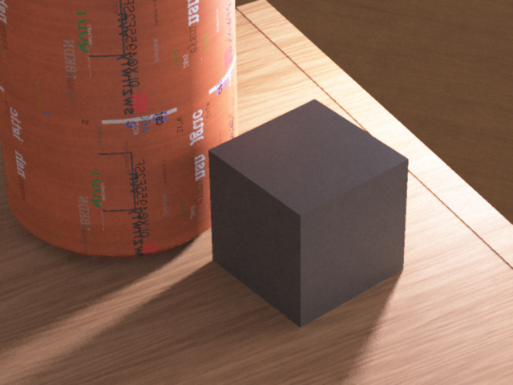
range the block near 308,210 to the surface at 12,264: 12.3 cm.
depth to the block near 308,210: 56.8 cm.
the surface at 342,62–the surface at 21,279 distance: 290.6 cm.
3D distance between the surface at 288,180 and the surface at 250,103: 13.2 cm.
